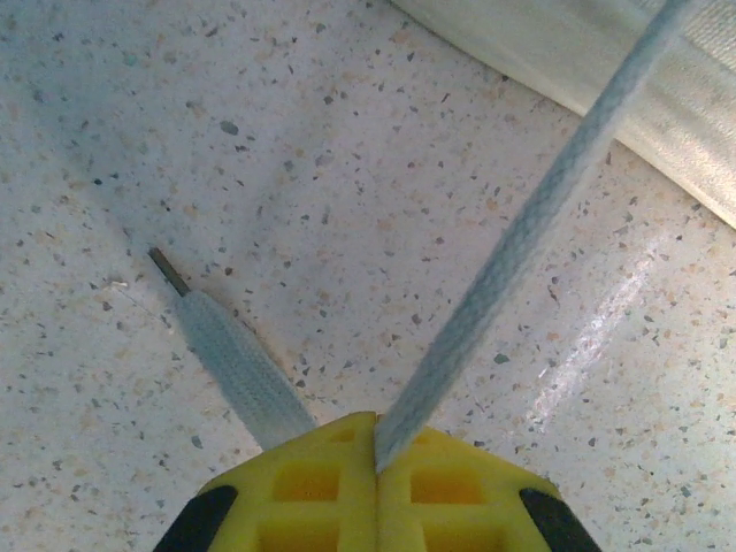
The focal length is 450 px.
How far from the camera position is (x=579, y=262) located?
13.3cm

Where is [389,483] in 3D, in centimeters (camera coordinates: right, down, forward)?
(0.3, 3.0, 6.4)

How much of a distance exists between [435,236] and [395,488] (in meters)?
0.08

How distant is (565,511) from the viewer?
0.189 ft

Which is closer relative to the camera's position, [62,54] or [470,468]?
[470,468]

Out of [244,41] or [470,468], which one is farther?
[244,41]

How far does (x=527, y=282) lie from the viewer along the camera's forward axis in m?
0.13

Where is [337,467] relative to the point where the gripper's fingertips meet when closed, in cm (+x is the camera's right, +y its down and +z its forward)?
(-0.6, -0.5, -2.4)

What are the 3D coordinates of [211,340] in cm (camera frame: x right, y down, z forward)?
(-4.6, 1.9, 13.2)

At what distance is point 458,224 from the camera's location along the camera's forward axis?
5.18 inches

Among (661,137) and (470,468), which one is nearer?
(470,468)

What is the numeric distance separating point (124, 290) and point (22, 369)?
4.1 cm

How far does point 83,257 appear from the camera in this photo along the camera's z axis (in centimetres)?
13.2

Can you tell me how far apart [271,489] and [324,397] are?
0.236 ft

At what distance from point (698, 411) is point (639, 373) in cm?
2.3

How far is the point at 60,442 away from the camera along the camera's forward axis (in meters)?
0.14

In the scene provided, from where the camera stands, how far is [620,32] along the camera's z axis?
120 millimetres

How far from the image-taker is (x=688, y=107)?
12.2cm

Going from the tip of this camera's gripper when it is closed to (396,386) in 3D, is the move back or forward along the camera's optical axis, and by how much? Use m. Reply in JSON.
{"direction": "forward", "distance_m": 0.044}

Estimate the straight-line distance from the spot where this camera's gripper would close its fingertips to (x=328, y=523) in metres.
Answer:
0.04

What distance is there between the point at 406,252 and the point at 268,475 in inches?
3.14

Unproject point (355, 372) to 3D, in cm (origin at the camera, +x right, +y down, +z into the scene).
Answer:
(-0.4, 2.9, 13.6)

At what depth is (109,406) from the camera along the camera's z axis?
0.14m

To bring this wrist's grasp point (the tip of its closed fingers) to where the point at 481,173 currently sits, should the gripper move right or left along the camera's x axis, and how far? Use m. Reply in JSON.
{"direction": "right", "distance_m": 0.032}

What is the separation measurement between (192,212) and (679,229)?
144 mm
